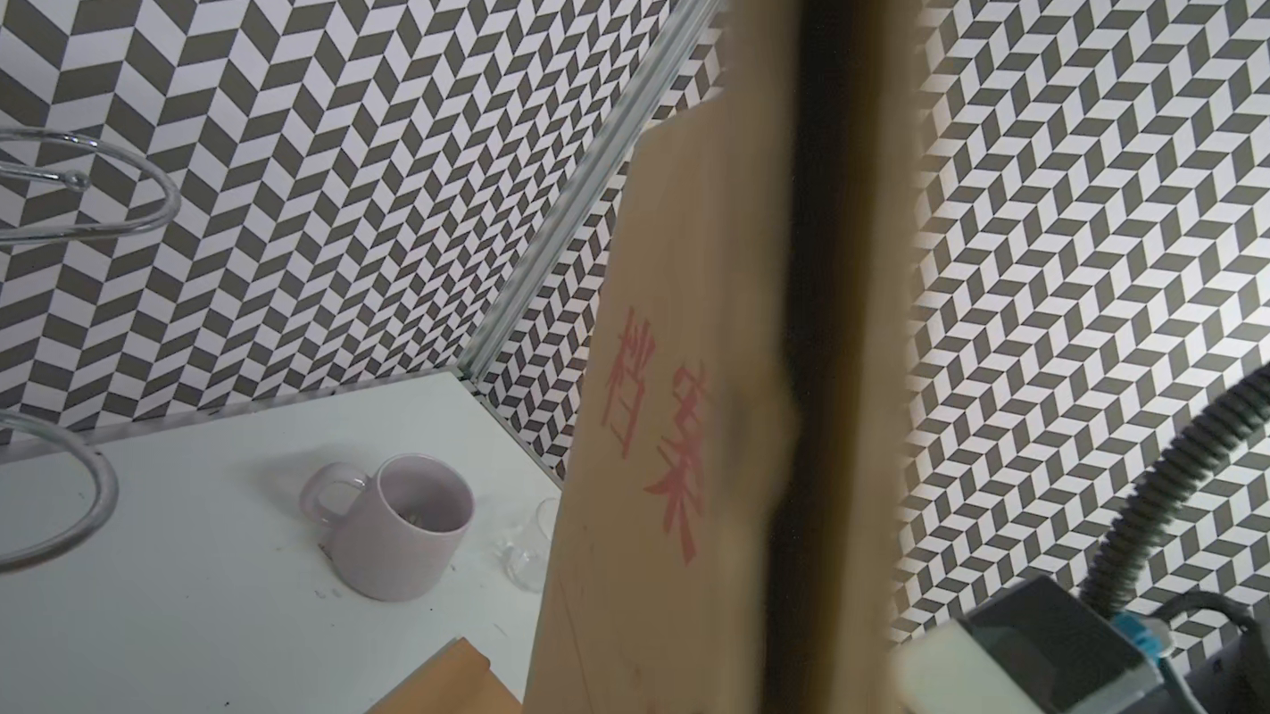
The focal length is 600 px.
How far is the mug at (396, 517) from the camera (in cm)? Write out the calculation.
Actual span ≈ 11.3 cm
Edges: (372, 474), (433, 585)
Span in pixels = √((433 - 372)² + (585 - 474)²) = 127 px
Depth = focal length × actual span / span in pixels = 600 × 11.3 / 127 = 53.4 cm
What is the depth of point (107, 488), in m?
0.459
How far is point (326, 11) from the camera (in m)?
0.410
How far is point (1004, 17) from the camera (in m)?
0.623
